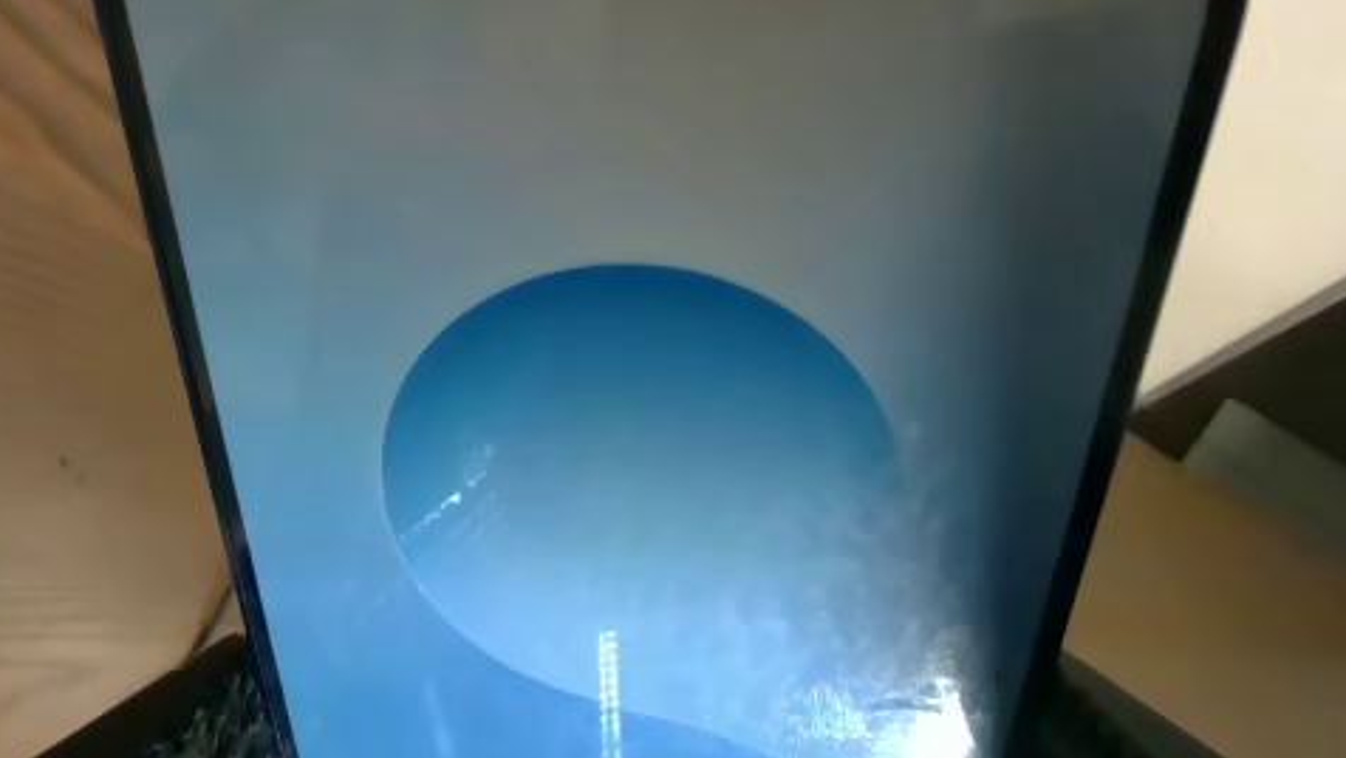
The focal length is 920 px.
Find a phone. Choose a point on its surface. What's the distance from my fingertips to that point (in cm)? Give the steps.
Where the fingertips would meet: pixel (642, 691), depth ≈ 9.5 cm
Phone: pixel (665, 154), depth ≈ 6.7 cm
Forward = object depth - fingertip depth = 6.7 - 9.5 = -2.8 cm
Right of the fingertips ≈ 0.2 cm
Down from the fingertips ≈ -4.9 cm
Straight-line distance = √(forward² + right² + down²) = √((-2.8)² + 0.2² + (-4.9)²) = 5.6 cm
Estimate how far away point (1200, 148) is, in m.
0.065
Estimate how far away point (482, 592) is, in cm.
8.4
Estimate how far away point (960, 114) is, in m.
0.065
